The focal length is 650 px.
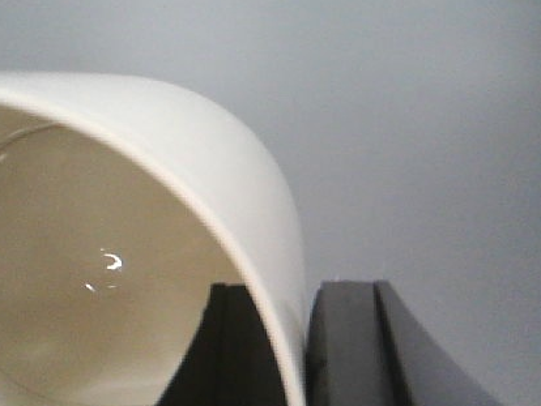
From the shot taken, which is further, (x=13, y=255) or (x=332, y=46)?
(x=332, y=46)

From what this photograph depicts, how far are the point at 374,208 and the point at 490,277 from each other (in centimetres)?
24.8

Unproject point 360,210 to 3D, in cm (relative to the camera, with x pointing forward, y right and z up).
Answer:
(119.2, 16.5, -1.4)

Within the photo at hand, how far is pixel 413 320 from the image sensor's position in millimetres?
110

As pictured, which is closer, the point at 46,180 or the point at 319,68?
the point at 46,180

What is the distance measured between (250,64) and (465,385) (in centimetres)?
129.7

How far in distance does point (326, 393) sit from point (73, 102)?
0.182ft

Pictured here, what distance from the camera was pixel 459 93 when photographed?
4.471 feet

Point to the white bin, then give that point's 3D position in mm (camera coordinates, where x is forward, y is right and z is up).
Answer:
(65, 240), at (177, -54, -10)

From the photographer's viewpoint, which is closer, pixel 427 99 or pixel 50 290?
pixel 50 290

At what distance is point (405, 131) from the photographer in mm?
1293

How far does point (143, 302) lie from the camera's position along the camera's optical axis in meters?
0.177

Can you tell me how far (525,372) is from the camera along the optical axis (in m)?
1.143

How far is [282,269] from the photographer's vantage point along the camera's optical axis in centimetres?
11.0

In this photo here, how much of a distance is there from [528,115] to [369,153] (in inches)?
14.36

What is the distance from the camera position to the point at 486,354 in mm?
1138

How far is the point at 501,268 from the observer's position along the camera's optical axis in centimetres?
120.2

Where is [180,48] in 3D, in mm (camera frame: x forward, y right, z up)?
(1382, -193, 333)
